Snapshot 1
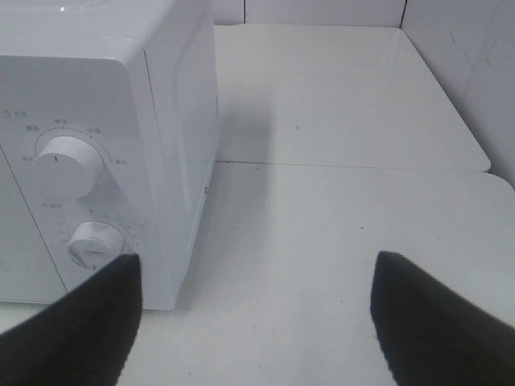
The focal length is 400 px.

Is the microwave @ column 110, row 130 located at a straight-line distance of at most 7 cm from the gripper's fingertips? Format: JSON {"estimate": false}
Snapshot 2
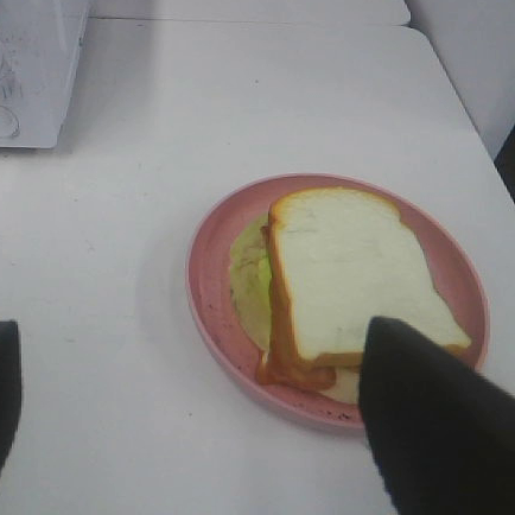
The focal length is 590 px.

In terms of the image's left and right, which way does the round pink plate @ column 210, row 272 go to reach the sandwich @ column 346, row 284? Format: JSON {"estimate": "right"}
